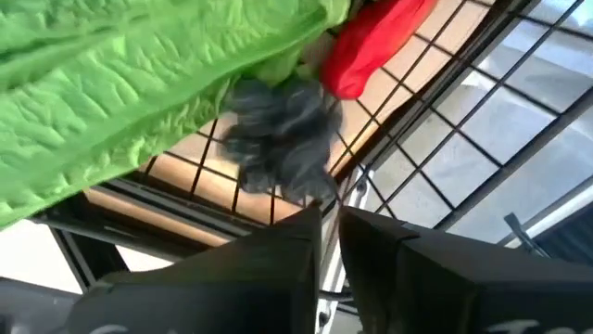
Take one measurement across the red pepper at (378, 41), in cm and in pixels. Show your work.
Physical size ≈ 3.5 cm
Edges: (352, 19), (394, 55)
Apparent size = √((394 - 352)² + (55 - 19)²) = 55 px
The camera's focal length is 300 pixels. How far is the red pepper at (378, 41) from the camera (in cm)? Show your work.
Depth = focal length · physical size / apparent size = 300 · 3.5 / 55 = 19.1 cm
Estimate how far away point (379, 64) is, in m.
0.196
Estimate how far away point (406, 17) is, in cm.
17.7
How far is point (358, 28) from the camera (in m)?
0.185
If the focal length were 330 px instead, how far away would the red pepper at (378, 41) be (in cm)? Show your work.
Depth = focal length · physical size / apparent size = 330 · 3.5 / 55 = 21.0 cm
